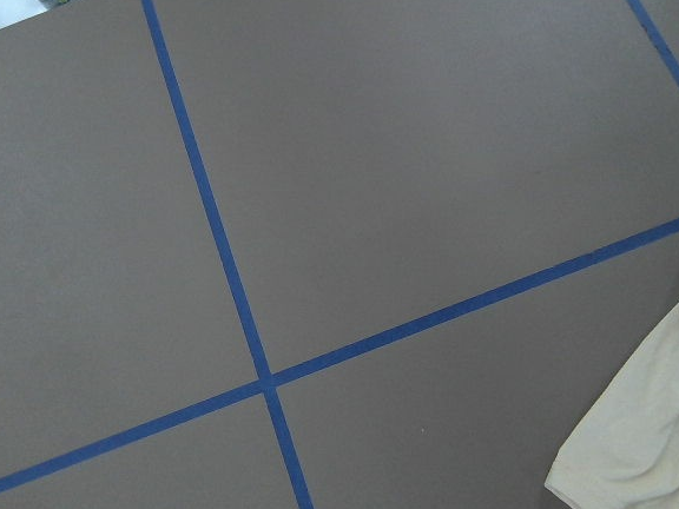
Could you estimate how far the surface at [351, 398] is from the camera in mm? Around 409 mm.
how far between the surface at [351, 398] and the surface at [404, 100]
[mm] Around 249 mm.
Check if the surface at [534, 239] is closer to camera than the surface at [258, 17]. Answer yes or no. Yes.
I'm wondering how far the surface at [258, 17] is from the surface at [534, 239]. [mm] Around 313 mm.
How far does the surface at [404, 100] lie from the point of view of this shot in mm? Around 464 mm.
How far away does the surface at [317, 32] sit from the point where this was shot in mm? Around 489 mm.
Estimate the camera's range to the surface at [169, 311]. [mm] Around 438 mm.
